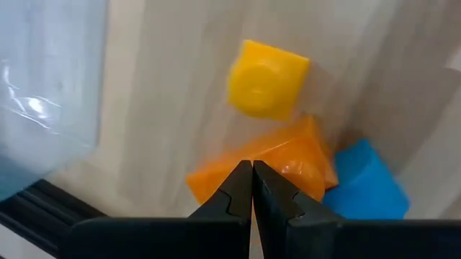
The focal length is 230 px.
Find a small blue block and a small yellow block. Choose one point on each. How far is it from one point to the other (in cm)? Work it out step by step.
Small blue block: at (367, 197), depth: about 11.6 cm
Small yellow block: at (268, 74), depth: about 11.1 cm
Gap across the image: about 7.9 cm
Depth gap = 11.6 - 11.1 = 0.5 cm
Total distance = sqrt(gap across the image^2 + depth gap^2) = sqrt(7.9^2 + 0.5^2) = 7.9 cm
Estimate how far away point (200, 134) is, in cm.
17.4
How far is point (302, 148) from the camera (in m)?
0.121
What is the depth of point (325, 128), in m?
0.145
